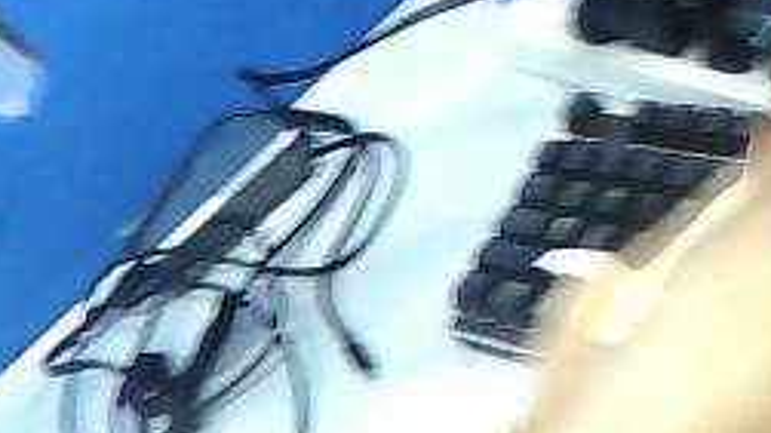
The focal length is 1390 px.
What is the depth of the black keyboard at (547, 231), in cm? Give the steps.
True span ≈ 14.3 cm
Edge pixels: (452, 320), (684, 105)
Span in pixels = √((684 - 452)² + (320 - 105)²) = 316 px
Distance from the camera = focal length · true span / span in pixels = 1390 · 14.3 / 316 = 62.9 cm
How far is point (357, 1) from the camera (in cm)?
86.2
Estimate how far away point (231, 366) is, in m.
0.694
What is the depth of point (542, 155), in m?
0.650
